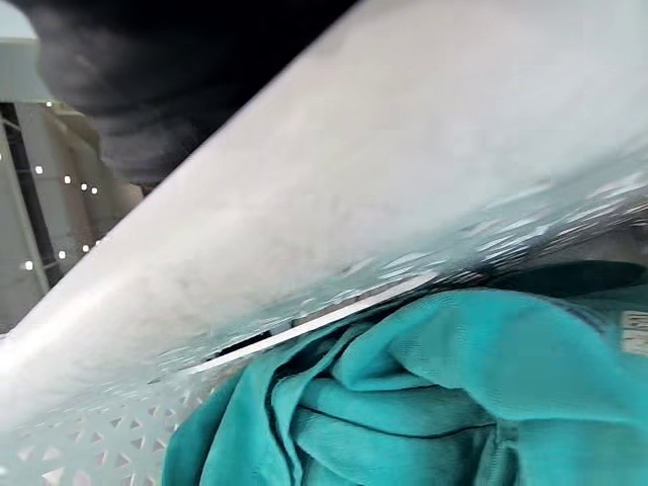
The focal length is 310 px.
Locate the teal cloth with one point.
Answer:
(455, 405)

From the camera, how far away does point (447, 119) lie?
0.040 meters

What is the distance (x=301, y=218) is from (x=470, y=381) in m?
0.067

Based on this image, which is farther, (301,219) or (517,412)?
(517,412)

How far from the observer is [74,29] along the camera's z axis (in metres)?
0.044

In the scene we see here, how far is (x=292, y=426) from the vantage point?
0.356ft

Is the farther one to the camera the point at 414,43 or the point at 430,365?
the point at 430,365

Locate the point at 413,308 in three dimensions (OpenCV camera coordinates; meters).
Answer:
(0.032, 0.018, 0.098)

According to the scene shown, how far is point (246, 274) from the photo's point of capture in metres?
0.067

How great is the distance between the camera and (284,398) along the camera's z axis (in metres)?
0.110

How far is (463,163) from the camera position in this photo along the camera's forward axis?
0.146 feet

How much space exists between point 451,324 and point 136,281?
8.3 cm

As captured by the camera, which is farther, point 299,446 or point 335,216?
point 299,446

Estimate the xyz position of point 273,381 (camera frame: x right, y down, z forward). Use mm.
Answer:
(-16, 49, 117)

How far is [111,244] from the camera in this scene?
0.063 m

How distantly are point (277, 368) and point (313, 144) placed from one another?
0.102 metres

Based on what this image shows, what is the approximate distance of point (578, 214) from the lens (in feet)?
0.281

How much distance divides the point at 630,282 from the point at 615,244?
19 mm
